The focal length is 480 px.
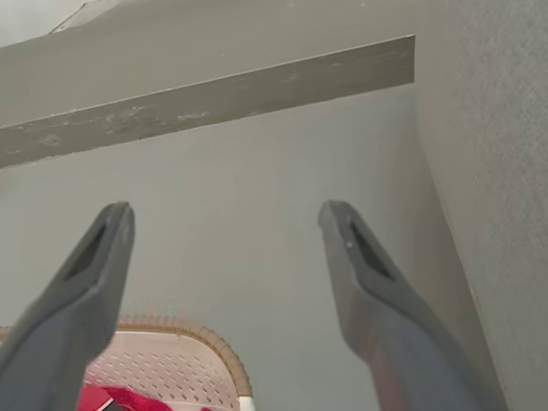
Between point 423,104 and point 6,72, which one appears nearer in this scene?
point 423,104

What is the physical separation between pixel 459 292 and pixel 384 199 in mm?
124

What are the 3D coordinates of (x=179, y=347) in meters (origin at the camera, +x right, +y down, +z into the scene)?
(-0.071, 0.107, 0.353)

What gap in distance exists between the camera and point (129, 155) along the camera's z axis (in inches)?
25.80

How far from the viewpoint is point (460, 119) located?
11.67 inches

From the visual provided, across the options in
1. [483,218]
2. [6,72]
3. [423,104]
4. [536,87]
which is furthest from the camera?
[6,72]

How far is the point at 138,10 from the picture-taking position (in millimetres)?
771

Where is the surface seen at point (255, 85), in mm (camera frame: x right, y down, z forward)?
(-23, -158, 612)

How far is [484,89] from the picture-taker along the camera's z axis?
25.7 cm

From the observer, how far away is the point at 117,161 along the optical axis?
2.142ft

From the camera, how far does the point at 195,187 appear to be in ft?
1.949

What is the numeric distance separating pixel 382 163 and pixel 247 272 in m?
0.202

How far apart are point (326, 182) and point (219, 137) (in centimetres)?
17.0

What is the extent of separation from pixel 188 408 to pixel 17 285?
28.7 centimetres

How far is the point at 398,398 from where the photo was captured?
0.073 m

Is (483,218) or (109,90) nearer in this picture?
(483,218)

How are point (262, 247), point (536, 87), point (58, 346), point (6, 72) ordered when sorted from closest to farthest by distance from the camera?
point (58, 346) → point (536, 87) → point (262, 247) → point (6, 72)

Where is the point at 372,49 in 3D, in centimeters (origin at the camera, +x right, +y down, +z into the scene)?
(11.9, -19.1, 58.5)

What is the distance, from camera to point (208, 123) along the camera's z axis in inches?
25.81

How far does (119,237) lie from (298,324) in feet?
1.268

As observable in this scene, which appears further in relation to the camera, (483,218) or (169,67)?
(169,67)

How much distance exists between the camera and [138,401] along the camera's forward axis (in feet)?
1.363

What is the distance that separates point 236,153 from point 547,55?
0.436 metres
